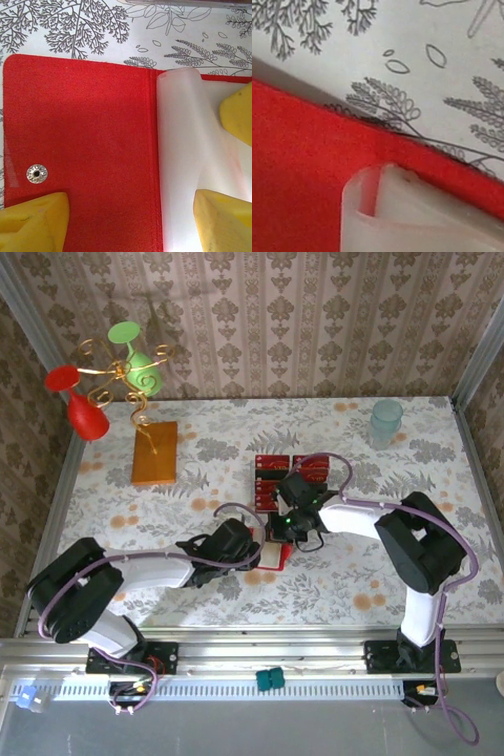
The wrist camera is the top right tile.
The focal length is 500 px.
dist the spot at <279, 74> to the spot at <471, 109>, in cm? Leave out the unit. 5.7
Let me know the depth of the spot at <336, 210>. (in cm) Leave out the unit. 12.1
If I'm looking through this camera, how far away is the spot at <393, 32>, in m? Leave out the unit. 0.104
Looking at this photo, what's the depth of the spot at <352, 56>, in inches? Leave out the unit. 4.5
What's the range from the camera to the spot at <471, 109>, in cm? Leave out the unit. 9.4
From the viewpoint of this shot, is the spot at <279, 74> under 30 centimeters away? Yep
